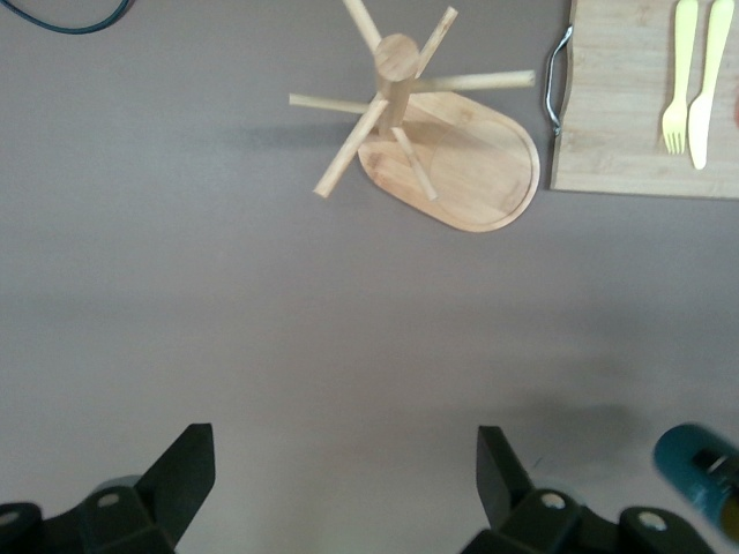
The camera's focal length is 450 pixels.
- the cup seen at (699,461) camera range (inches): 17.3
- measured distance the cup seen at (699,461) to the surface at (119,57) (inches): 29.9
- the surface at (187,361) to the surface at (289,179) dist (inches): 10.7
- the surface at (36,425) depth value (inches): 23.8
